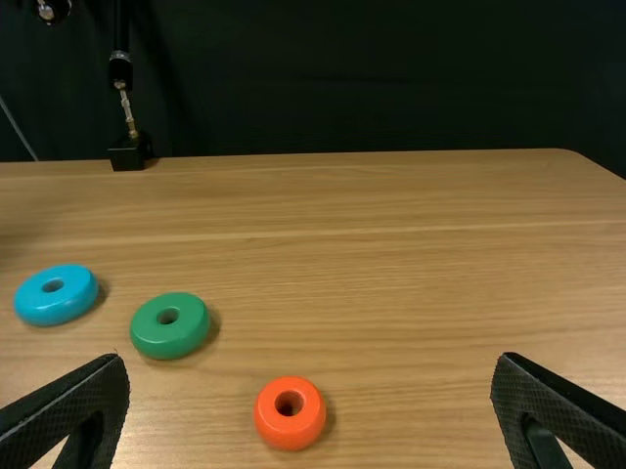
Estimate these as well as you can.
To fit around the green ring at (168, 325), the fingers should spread 55mm.
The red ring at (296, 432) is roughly 41mm across.
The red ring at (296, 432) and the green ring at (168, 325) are 124mm apart.
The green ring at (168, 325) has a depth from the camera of 277mm.
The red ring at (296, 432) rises 21mm from the table.
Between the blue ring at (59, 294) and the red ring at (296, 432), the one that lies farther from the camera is the blue ring.
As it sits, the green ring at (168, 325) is 22mm tall.
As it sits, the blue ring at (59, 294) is 20mm tall.
